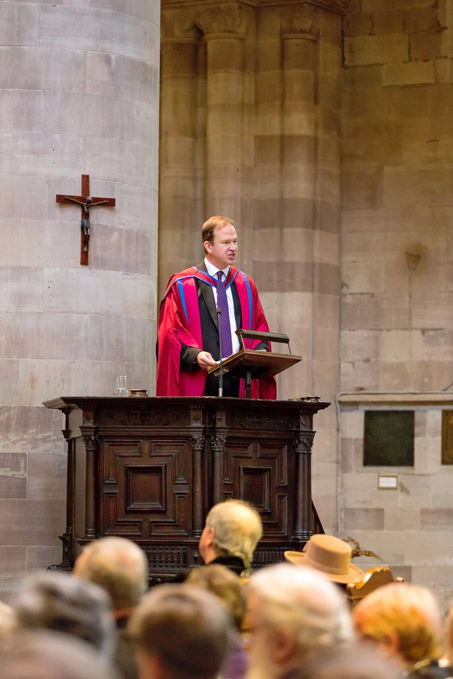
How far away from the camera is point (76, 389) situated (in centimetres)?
1727

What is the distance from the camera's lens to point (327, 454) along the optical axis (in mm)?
25656

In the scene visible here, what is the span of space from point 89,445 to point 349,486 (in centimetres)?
1133

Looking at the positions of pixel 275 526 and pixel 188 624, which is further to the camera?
pixel 275 526

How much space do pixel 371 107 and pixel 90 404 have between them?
12328mm

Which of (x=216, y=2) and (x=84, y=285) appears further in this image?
(x=216, y=2)

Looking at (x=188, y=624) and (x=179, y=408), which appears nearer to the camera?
(x=188, y=624)

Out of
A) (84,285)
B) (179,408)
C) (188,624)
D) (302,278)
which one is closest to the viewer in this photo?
(188,624)

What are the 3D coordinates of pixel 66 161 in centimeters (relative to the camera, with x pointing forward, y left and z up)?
(1741, 115, 129)

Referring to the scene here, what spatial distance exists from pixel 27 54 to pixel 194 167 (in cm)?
915

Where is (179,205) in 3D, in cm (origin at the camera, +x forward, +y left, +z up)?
(2647, 51, 147)

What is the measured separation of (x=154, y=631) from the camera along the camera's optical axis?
523 centimetres

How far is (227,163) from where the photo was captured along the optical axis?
26047 mm

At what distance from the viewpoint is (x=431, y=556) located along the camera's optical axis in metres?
25.2

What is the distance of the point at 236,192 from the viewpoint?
1024 inches

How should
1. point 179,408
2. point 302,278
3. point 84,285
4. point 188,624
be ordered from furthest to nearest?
point 302,278, point 84,285, point 179,408, point 188,624

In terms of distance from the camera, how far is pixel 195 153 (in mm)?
26641

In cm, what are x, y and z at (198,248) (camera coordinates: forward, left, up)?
(2642, 31, 99)

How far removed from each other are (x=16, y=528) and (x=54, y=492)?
1.26ft

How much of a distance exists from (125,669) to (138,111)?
11.8m

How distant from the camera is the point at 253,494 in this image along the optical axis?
14758mm

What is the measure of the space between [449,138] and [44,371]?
993 centimetres

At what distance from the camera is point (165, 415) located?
573 inches
